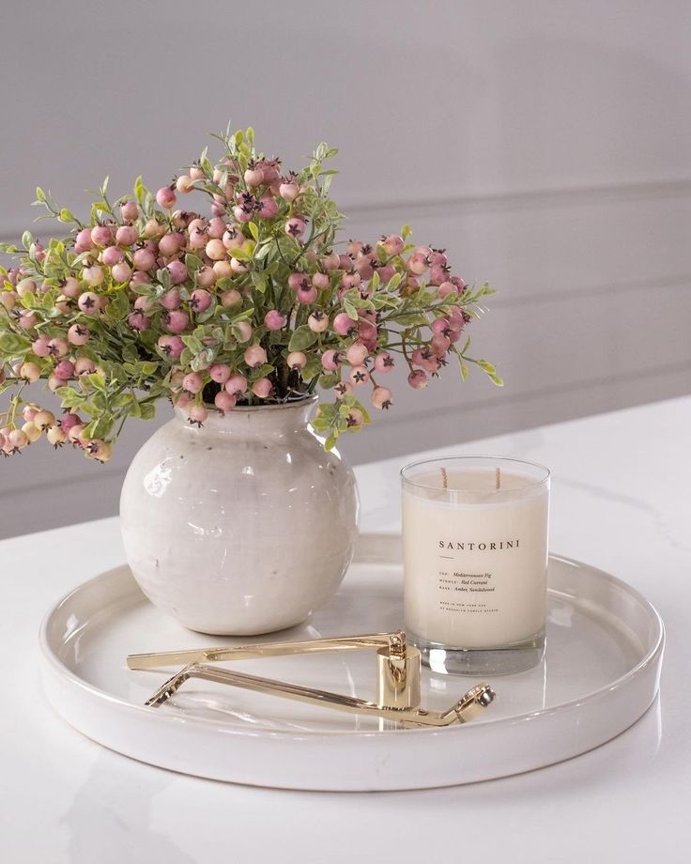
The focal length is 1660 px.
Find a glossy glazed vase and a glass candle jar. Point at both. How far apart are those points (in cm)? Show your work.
Glossy glazed vase: at (238, 519), depth ~ 96.4 cm
Glass candle jar: at (476, 562), depth ~ 93.8 cm
Gap across the image ~ 13.8 cm
Depth gap = 96.4 - 93.8 = 2.6 cm
Straight-line distance = sqrt(gap across the image**2 + depth gap**2) = sqrt(13.8**2 + 2.6**2) = 14.0 cm
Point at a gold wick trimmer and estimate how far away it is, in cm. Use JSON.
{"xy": [389, 678], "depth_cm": 89.5}
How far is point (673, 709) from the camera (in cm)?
90.9
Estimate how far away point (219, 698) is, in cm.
92.9
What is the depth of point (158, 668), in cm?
96.7
